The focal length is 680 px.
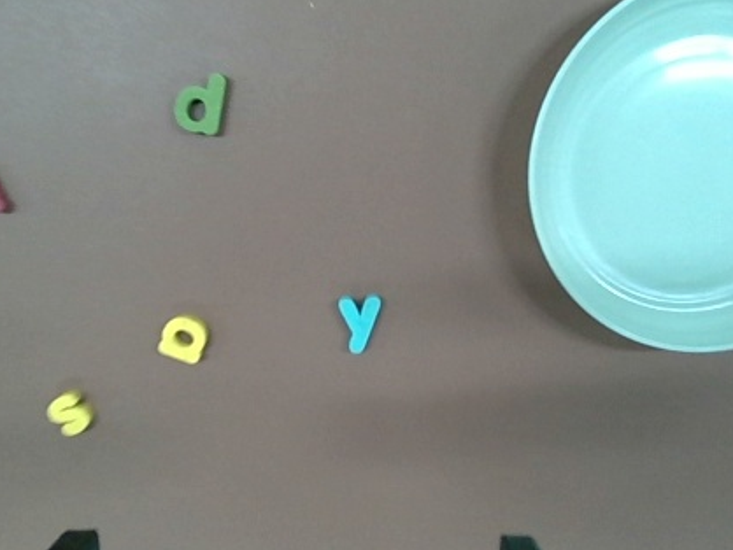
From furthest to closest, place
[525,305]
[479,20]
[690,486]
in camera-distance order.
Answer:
1. [690,486]
2. [525,305]
3. [479,20]

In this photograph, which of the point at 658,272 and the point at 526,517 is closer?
the point at 658,272

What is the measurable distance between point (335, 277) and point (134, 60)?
0.525 feet

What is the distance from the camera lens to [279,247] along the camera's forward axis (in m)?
0.385

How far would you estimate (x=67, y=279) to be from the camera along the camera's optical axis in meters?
0.386

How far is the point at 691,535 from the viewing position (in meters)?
0.426

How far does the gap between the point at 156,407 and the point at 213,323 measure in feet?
0.211

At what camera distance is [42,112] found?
368 millimetres

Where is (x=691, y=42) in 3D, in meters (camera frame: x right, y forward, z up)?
(0.170, 0.362, 0.121)

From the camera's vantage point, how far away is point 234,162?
375 millimetres

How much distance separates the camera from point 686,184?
37.8 centimetres

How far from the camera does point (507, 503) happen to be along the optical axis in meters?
0.420

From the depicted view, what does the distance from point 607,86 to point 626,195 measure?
5.9 cm

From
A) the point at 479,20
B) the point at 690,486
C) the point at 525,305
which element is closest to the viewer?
the point at 479,20

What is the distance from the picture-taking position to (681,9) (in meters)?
0.353

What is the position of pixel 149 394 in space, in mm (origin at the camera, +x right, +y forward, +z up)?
(-130, 402, -72)

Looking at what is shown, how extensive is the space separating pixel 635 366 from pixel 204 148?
280mm

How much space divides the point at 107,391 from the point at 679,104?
0.362m

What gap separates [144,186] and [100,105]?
0.048m

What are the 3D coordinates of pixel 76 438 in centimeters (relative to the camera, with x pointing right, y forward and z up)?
(-17.8, 40.7, -10.1)

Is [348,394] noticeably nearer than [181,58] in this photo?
No

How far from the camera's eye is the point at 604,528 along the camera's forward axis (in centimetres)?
42.4

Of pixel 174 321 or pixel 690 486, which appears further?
pixel 690 486
